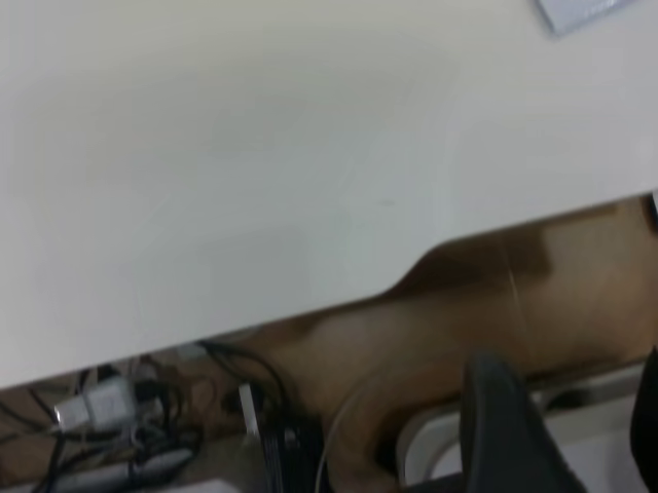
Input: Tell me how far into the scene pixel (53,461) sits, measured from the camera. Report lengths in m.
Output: 1.162 meters, roughly.
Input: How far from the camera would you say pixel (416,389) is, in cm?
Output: 125.5 centimeters or so.
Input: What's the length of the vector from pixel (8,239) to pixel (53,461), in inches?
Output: Looks like 34.5 inches.
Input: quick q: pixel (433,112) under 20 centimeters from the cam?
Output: No
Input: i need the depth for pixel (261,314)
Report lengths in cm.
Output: Somewhere near 43.5 centimeters.
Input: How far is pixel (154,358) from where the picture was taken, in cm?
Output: Roughly 122.2 centimeters from the viewpoint.
